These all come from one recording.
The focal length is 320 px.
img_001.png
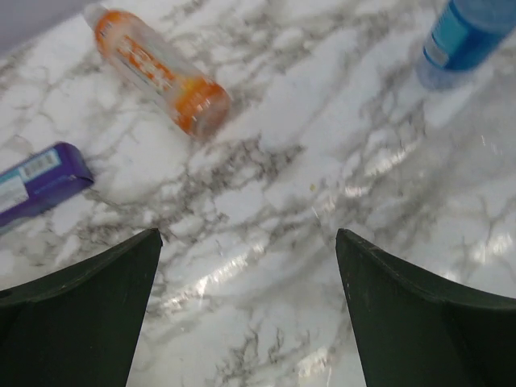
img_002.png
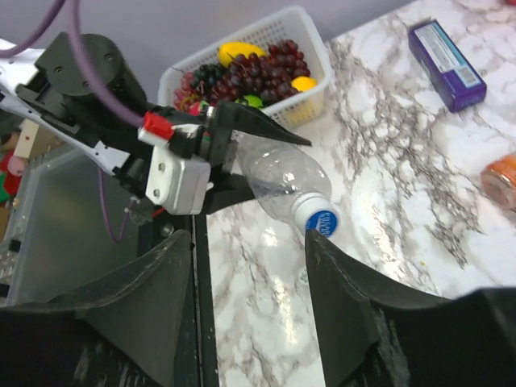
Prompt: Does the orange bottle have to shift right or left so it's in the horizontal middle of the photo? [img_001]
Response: Right

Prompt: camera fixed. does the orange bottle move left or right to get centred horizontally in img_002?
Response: Left

